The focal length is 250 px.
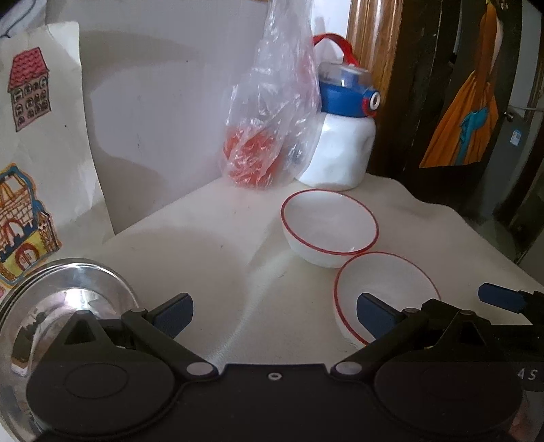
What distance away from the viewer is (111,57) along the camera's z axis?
0.14 metres

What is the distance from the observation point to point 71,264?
0.16m

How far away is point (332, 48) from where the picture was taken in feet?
0.81

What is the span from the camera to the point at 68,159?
0.16 m

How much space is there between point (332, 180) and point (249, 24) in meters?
0.22

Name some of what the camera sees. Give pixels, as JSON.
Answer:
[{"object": "shiny steel plate", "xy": [51, 316]}]

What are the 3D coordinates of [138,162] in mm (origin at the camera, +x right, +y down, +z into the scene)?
(-137, -72, 224)

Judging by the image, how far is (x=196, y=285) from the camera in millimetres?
199

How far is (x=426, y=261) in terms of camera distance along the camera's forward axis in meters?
0.24

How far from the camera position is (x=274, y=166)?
27.4 cm

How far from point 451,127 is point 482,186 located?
2.881 ft

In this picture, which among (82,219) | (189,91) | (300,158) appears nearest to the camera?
(82,219)

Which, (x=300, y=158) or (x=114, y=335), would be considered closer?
(x=114, y=335)

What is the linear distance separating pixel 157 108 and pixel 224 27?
120mm

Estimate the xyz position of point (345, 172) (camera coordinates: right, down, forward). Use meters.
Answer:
(0.087, -0.075, 0.292)

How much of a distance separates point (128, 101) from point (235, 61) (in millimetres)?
137

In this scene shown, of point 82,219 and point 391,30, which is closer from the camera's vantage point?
point 82,219

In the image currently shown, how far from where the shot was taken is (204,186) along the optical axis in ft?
0.99
